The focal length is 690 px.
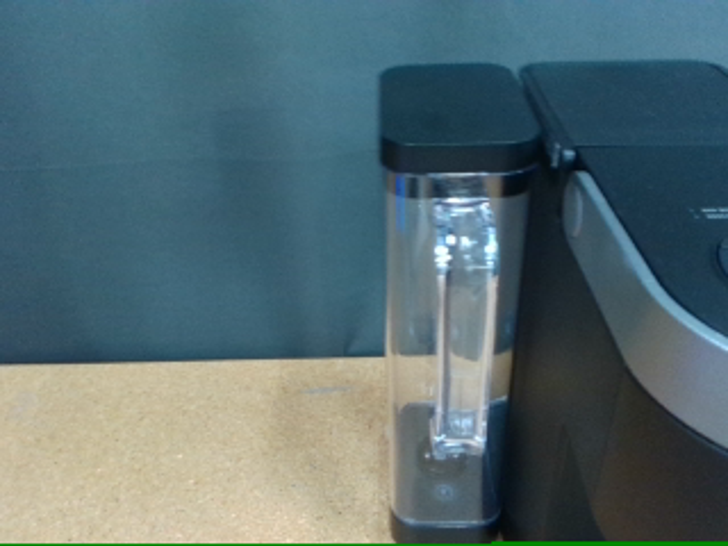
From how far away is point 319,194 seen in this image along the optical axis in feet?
1.959

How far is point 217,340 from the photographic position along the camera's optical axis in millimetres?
667

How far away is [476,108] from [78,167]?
370 mm

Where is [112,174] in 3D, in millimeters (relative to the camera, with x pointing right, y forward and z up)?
(-218, 582, 82)

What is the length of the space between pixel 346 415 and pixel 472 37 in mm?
325

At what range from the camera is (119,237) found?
2.001 ft

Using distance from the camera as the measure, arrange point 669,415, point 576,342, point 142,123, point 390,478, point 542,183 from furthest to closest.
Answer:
point 142,123 → point 390,478 → point 542,183 → point 576,342 → point 669,415

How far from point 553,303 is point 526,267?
4.4 cm

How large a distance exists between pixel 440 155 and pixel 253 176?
0.297 meters

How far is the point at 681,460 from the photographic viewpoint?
22.3cm

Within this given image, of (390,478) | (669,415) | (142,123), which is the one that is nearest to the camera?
(669,415)

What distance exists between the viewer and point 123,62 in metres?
0.538

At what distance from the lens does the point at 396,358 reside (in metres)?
0.397

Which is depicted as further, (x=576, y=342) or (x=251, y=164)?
(x=251, y=164)

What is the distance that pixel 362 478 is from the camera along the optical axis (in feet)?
1.777

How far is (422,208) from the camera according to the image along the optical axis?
1.101 ft

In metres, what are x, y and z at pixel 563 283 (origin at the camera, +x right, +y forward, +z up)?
(0.085, 0.316, -0.005)

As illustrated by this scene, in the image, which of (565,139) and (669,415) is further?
(565,139)

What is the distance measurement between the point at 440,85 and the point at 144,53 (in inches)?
10.51

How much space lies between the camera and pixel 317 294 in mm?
645

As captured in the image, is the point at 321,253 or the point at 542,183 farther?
the point at 321,253

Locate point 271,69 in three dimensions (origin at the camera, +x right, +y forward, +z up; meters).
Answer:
(-0.081, 0.545, 0.158)

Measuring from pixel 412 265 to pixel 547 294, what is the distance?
0.068 m
